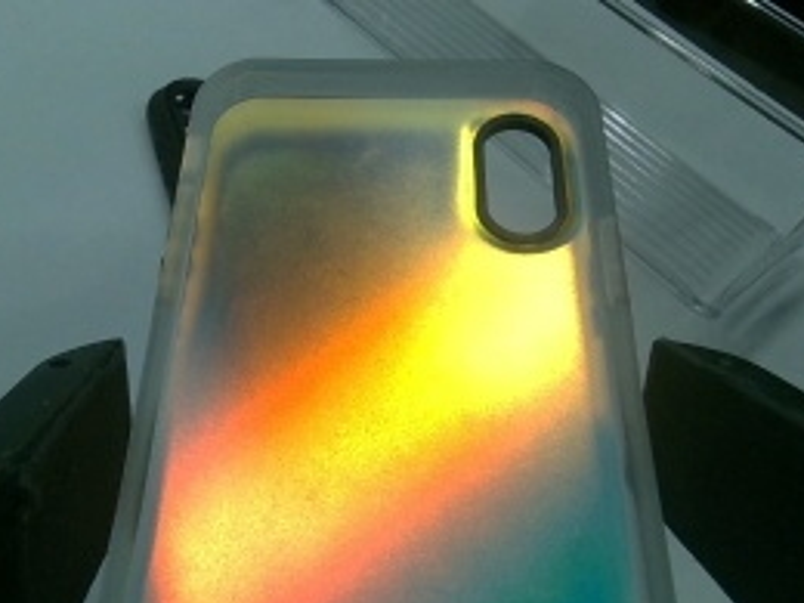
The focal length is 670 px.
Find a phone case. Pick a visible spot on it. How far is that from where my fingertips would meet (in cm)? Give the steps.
Where the fingertips would meet: pixel (375, 383), depth ≈ 11.2 cm
Phone case: pixel (391, 579), depth ≈ 7.9 cm
Ahead = object depth − fingertip depth = 7.9 − 11.2 = -3.3 cm
Right of the fingertips ≈ -0.1 cm
Down from the fingertips ≈ 2.3 cm
Straight-line distance = √(ahead² + right² + down²) = √((-3.3)² + (-0.1)² + 2.3²) = 4.0 cm
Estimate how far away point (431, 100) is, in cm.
10.8
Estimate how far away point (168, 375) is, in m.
0.09
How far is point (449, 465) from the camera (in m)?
0.08
